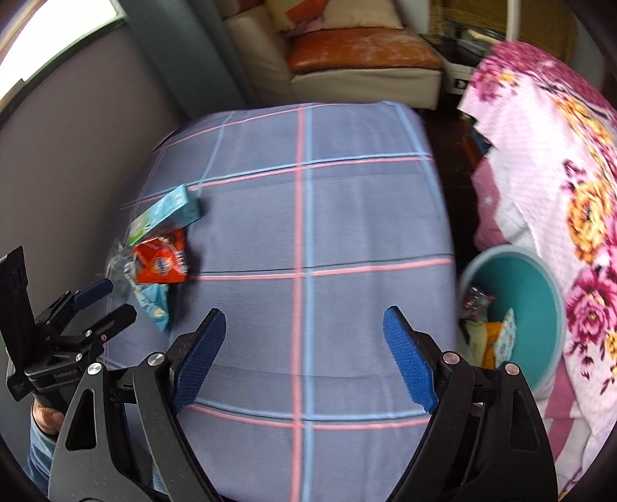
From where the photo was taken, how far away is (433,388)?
6.2 centimetres

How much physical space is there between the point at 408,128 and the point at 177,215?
1.226 feet

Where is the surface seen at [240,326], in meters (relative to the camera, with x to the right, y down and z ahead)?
(-0.070, 0.085, 0.242)

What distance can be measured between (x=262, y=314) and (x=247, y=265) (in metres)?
0.063

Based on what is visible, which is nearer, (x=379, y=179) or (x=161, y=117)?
(x=379, y=179)

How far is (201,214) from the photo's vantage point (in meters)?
0.326

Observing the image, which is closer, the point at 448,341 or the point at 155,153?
the point at 448,341

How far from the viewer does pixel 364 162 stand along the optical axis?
0.300m

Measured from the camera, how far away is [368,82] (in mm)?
760

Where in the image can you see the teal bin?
[540,278]

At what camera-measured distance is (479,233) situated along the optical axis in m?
0.497

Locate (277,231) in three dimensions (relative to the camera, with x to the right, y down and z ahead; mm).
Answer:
(-33, -21, 284)

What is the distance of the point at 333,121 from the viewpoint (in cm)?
35.1

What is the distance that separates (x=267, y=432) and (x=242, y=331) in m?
0.116

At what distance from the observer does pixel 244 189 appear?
32.5 centimetres

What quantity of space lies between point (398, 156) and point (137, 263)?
0.401m

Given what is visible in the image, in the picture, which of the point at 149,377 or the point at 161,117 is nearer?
the point at 149,377

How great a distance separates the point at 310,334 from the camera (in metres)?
0.224
